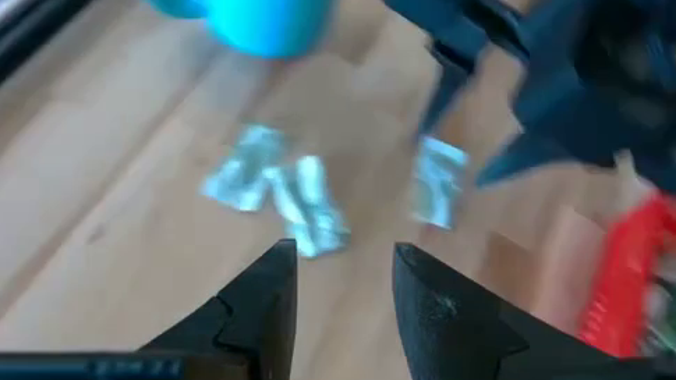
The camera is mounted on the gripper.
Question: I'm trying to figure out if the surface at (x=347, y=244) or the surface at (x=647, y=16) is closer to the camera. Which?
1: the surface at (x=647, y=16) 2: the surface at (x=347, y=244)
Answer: 1

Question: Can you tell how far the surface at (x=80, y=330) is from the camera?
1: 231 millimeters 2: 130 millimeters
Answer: 1

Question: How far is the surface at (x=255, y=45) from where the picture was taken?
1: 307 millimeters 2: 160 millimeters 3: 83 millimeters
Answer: 1

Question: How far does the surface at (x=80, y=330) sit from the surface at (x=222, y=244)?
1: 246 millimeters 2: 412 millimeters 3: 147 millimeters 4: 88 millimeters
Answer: 4

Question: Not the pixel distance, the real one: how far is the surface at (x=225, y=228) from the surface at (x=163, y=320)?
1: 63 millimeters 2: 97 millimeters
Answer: 1

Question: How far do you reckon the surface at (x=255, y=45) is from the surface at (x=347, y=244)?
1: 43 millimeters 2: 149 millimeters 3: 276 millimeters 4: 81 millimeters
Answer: 2

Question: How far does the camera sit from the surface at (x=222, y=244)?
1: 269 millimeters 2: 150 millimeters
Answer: 1

